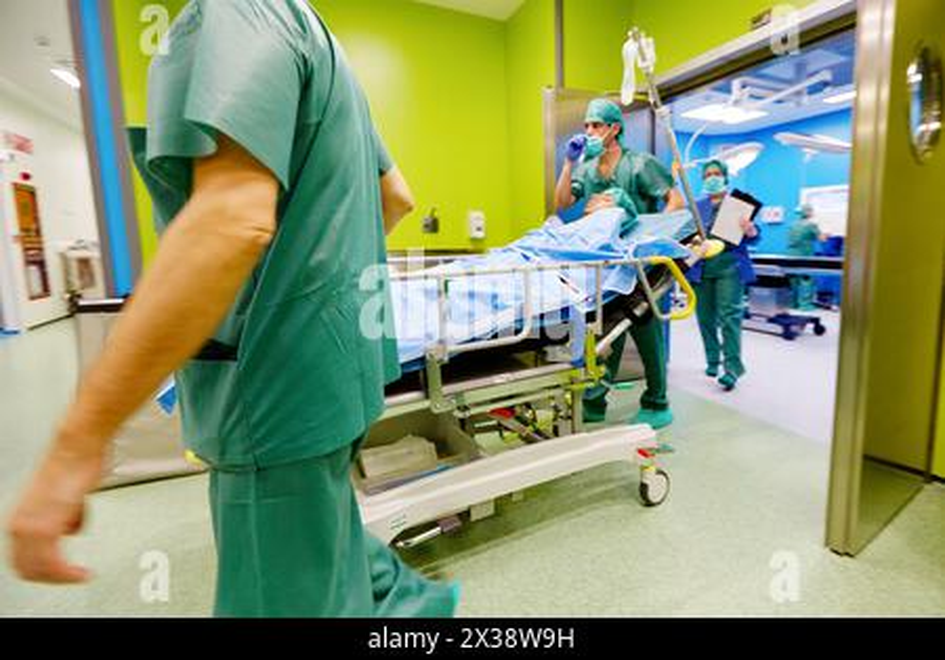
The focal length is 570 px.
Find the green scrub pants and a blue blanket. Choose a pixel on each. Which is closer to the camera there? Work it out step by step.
Green scrub pants: at (309, 549), depth: about 99.6 cm
Blue blanket: at (547, 286), depth: about 196.4 cm
Comparison: 99.6 < 196.4
Answer: green scrub pants
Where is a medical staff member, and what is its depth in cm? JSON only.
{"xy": [633, 196], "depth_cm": 288.2}
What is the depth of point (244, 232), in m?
0.829
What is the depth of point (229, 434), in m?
0.963
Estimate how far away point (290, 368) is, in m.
0.963
